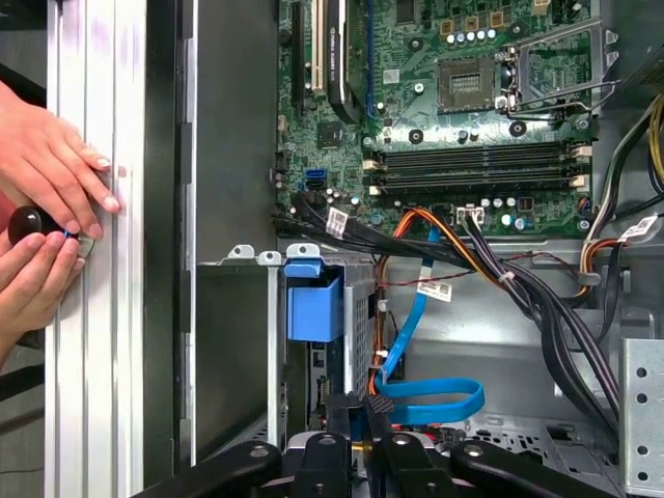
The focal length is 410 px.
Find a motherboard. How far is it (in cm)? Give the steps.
Location: (450, 108)
Edges: (278, 114), (591, 119)
Size in the image = sqrt((591 - 278)^2 + (119 - 114)^2) = 313 px
Actual size ≈ 24.7 cm
Distance from the camera = focal length * actual size / size in the image = 410 * 24.7 / 313 = 32.4 cm
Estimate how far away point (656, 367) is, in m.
0.16
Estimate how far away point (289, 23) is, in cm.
36.1
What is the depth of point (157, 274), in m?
0.21
